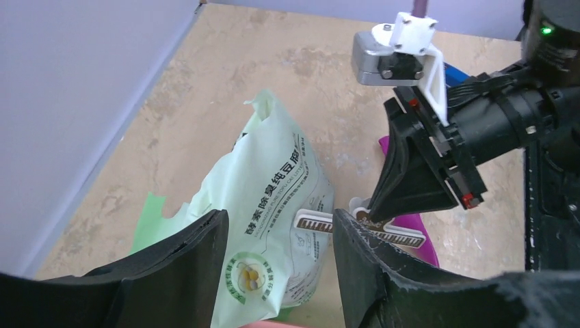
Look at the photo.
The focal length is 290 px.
the spot at pixel <548, 19> depth - 14 cm.
distance camera to the spot at pixel <208, 23> - 69 cm.
the spot at pixel <471, 136> depth estimate - 21 cm.
the spot at pixel <256, 59> camera distance - 62 cm.
the spot at pixel <291, 27> depth estimate - 66 cm.
lens-to-spot at pixel <358, 301> distance - 9 cm.
